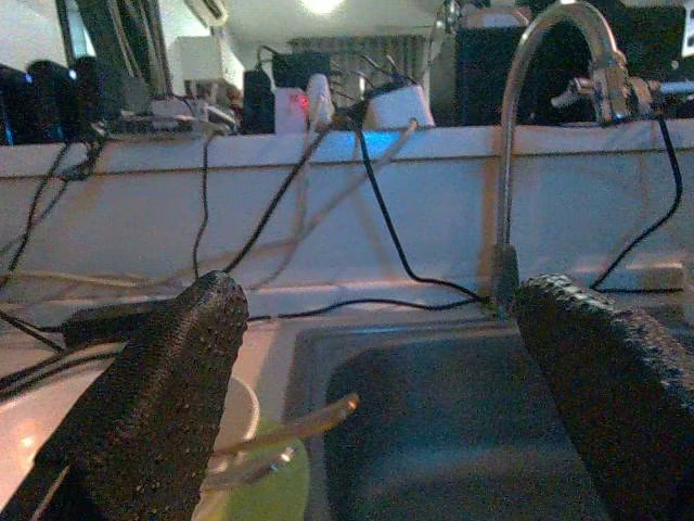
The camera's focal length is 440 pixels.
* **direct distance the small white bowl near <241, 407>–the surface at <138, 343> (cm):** 18.4
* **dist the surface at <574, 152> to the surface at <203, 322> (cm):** 57.7
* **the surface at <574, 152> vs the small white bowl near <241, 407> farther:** surface at <574, 152>
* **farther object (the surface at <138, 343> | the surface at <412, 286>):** surface at <412, 286>
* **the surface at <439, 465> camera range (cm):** 51.1
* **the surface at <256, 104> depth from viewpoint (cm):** 57.4
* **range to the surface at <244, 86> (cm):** 57.1
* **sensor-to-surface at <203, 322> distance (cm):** 8.0
